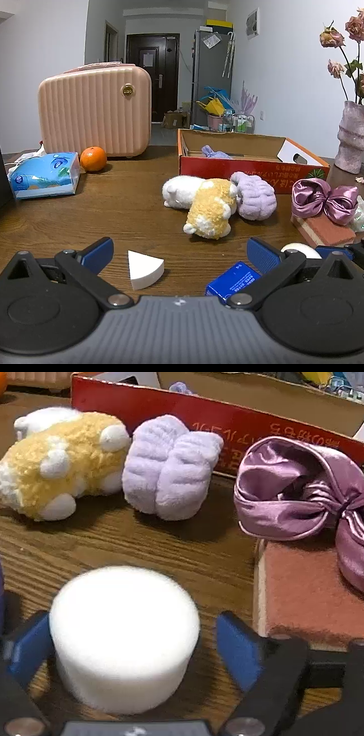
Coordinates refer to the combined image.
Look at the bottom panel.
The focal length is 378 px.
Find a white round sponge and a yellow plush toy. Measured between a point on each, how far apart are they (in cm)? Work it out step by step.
White round sponge: pixel (125, 637), depth ≈ 11.4 cm
Yellow plush toy: pixel (61, 468), depth ≈ 22.8 cm
Gap across the image ≈ 8.3 cm
Depth gap = 22.8 - 11.4 = 11.4 cm
Total distance = sqrt(gap across the image^2 + depth gap^2) = sqrt(8.3^2 + 11.4^2) = 14.1 cm
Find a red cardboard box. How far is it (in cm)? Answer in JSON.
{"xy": [237, 418], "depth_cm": 29.2}
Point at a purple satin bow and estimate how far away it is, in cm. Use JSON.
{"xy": [338, 501], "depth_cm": 18.5}
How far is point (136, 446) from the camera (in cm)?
24.7
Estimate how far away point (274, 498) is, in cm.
20.6
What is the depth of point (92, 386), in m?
0.324
